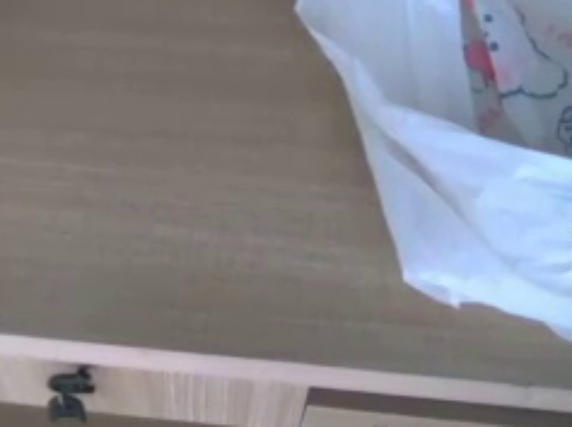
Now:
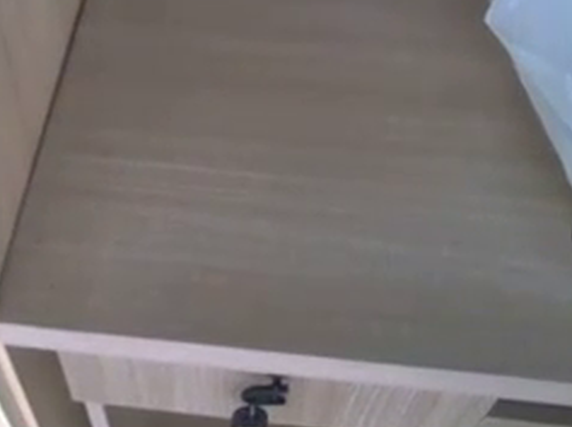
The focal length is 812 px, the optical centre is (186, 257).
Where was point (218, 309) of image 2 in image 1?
[16, 298]
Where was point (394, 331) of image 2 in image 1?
[188, 318]
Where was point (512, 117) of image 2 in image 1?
[340, 105]
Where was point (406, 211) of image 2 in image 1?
[219, 199]
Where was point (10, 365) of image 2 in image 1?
out of view
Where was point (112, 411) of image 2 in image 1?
out of view
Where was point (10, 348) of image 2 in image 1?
out of view
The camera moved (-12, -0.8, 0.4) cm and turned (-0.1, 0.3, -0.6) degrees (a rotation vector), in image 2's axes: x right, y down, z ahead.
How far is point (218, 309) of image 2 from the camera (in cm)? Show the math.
Match in image 1: (16, 298)
Lens distortion: small
Corrected for the turn = (16, 298) rotated by (0.1, -0.3, 0.6) degrees = (11, 295)
Disparity in x = 11 − 218 = -207 px
Pixels from centre = 11 − 186 = -175 px
Depth = (focal length × move right − pixels from centre × move ahead) ÷ disparity = (812 × (-12) − (-175) × 0.4) ÷ (-207) = (-9744 − (-70)) ÷ (-207) = -9674 ÷ (-207) = 46.7 cm
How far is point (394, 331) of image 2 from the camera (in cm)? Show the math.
Match in image 1: (188, 318)
Lens distortion: small
Corrected for the turn = (188, 318) rotated by (0.1, -0.3, 0.6) degrees = (183, 317)
Disparity in x = 183 − 394 = -211 px
Pixels from centre = 183 − 186 = -3 px
Depth = (focal length × move right − pixels from centre × move ahead) ÷ disparity = (812 × (-12) − (-3) × 0.4) ÷ (-211) = (-9744 − (-1.2)) ÷ (-211) = -9742.8 ÷ (-211) = 46.2 cm
